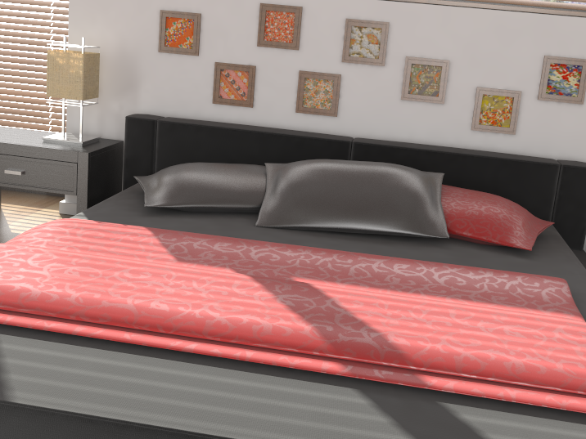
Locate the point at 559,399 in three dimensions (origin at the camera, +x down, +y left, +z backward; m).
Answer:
(0.38, -0.56, -1.52)

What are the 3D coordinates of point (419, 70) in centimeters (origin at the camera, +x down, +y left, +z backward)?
(-69, -58, -332)

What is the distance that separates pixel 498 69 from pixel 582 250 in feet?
2.95

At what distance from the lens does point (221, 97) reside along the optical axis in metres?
3.50

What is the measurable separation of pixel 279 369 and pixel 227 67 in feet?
7.08

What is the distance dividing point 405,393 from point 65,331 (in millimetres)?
763

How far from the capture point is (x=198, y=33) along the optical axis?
3.44 m

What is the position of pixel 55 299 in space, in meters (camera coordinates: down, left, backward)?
(0.19, 0.56, -1.75)

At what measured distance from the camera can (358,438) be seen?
1355 mm

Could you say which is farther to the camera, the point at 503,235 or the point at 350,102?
the point at 350,102

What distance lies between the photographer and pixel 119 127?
3.63 meters

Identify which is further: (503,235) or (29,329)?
(503,235)

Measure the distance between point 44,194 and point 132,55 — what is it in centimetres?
108

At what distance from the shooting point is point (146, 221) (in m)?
2.63

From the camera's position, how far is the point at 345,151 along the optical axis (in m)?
3.28

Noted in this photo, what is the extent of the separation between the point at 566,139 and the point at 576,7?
66 centimetres

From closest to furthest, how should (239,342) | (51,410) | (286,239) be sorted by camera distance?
1. (51,410)
2. (239,342)
3. (286,239)

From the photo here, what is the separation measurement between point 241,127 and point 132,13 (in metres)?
0.79

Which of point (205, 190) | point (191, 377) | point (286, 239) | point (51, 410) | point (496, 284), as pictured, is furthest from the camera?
point (205, 190)

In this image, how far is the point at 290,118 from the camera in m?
3.47

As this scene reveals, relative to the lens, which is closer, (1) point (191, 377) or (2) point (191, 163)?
(1) point (191, 377)

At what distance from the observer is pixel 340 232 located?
8.92 ft

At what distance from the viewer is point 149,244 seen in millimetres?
2289
